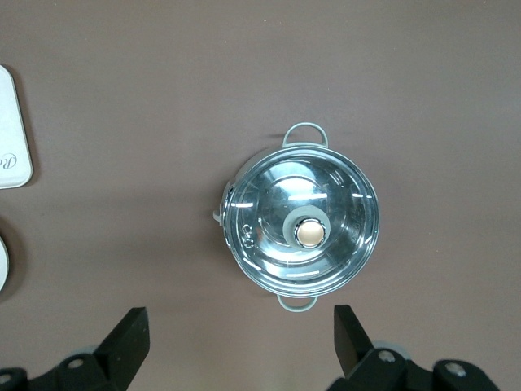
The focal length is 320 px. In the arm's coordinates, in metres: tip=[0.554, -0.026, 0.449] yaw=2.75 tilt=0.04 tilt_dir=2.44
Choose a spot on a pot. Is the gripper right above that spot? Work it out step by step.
Pot: at (297, 213)
Going straight down, the gripper lands at: (246, 204)
Gap right in the image ≈ 0.075 m
Gap up in the image ≈ -0.003 m
Image right, in the arm's axes = (cos(yaw), sin(yaw)) = (cos(2.75), sin(2.75)) = (-0.924, 0.382)
Image up, in the arm's axes = (-sin(yaw), cos(yaw)) = (-0.382, -0.924)
Move = gap right × image right + gap up × image up = 0.075 × (-0.924, 0.382) + (-0.003) × (-0.382, -0.924) = (-0.068, 0.031) m
New position = tip + move = (0.554, -0.026) + (-0.068, 0.031) = (0.486, 0.005) m
Distance to move = √((-0.068)² + 0.031²) = 0.075 m
Lined up (within 0.02 m)? 0.075 ≥ 0.02, so no
